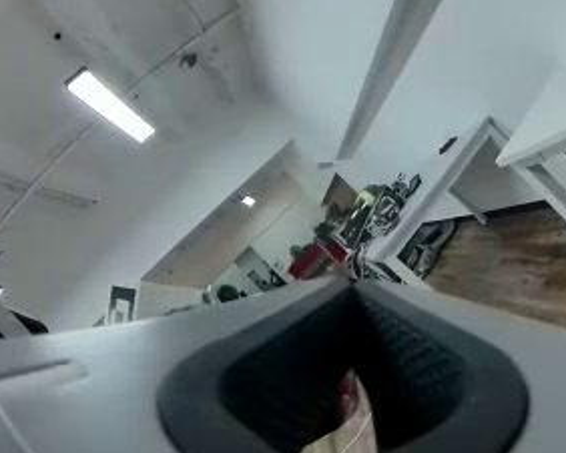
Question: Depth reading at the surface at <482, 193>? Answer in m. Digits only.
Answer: 1.92

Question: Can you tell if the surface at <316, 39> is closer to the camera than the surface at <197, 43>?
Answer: yes

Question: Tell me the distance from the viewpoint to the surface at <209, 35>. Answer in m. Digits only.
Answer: 2.54

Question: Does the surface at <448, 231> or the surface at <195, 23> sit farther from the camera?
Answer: surface at <448, 231>

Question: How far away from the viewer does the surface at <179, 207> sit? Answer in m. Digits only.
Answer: 4.15

